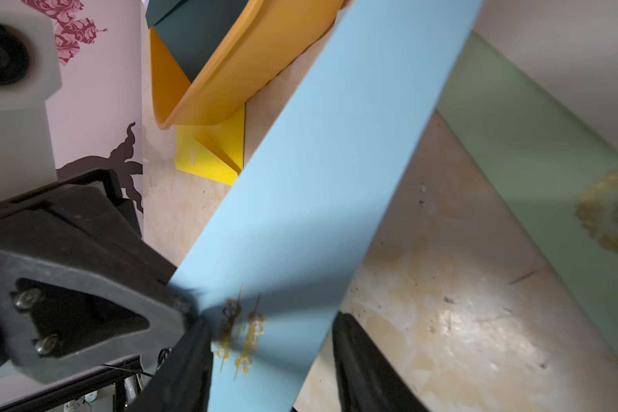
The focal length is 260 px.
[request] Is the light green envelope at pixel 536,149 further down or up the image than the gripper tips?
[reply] The light green envelope at pixel 536,149 is further up in the image.
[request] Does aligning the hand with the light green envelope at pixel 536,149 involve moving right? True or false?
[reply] True.
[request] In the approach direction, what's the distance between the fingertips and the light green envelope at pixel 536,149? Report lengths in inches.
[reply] 1.2 inches more.
